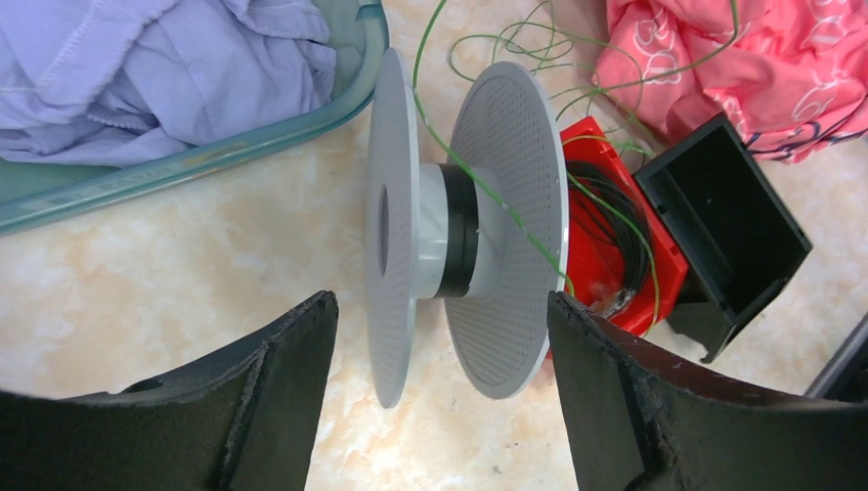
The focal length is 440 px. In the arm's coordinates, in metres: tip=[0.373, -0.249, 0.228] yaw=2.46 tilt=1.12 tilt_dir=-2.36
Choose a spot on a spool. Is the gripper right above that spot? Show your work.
Spool: at (450, 251)
Where the gripper would land: (423, 312)
Gap right in the image ≈ 0.022 m
Gap up in the image ≈ 0.036 m
Image right, in the arm's axes = (cos(yaw), sin(yaw)) = (cos(2.46), sin(2.46)) = (-0.777, 0.630)
Image up, in the arm's axes = (-sin(yaw), cos(yaw)) = (-0.630, -0.777)
Move = gap right × image right + gap up × image up = 0.022 × (-0.777, 0.630) + 0.036 × (-0.630, -0.777) = (-0.040, -0.014) m
New position = tip + move = (0.373, -0.249) + (-0.040, -0.014) = (0.333, -0.263) m
Length of the move = √((-0.040)² + (-0.014)²) = 0.042 m
Lined up (within 0.02 m)? 0.042 ≥ 0.02, so no
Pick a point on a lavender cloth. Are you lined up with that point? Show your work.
Lavender cloth: at (139, 79)
Where the gripper would land: (423, 312)
Gap right in the image ≈ -0.167 m
Gap up in the image ≈ 0.152 m
Image right, in the arm's axes = (cos(yaw), sin(yaw)) = (cos(2.46), sin(2.46)) = (-0.777, 0.630)
Image up, in the arm's axes = (-sin(yaw), cos(yaw)) = (-0.630, -0.777)
Move = gap right × image right + gap up × image up = -0.167 × (-0.777, 0.630) + 0.152 × (-0.630, -0.777) = (0.034, -0.223) m
New position = tip + move = (0.373, -0.249) + (0.034, -0.223) = (0.407, -0.472) m
Length of the move = √(0.034² + (-0.223)²) = 0.226 m
Lined up (within 0.02 m)? 0.226 ≥ 0.02, so no
